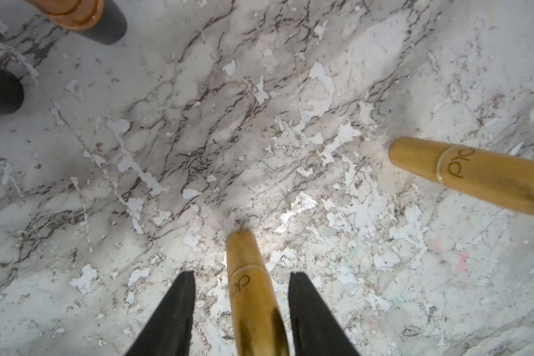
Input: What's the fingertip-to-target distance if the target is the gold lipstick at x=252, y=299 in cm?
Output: 0.7 cm
